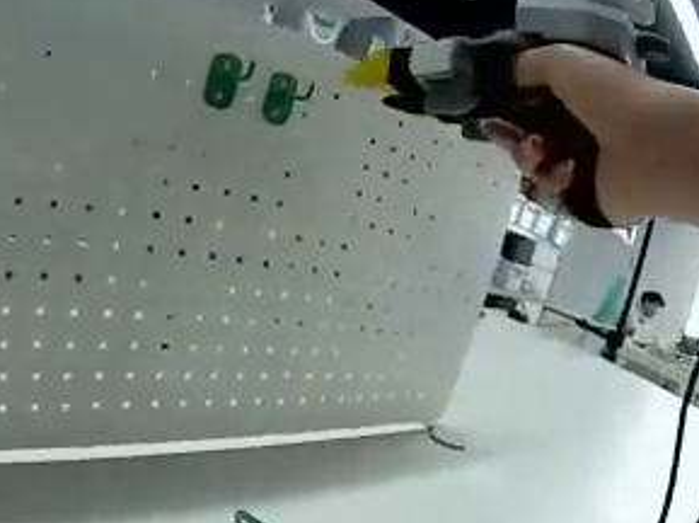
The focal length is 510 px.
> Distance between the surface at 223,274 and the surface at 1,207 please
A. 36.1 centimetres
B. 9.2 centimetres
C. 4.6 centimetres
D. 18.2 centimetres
D
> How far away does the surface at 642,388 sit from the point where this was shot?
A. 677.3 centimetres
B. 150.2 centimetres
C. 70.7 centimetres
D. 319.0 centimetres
B
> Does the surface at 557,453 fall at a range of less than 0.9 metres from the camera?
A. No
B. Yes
B
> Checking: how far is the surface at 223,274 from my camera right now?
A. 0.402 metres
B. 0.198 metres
A
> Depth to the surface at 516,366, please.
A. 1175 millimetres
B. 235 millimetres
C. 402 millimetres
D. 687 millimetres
A
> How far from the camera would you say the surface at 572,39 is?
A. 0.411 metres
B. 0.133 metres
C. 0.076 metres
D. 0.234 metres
D
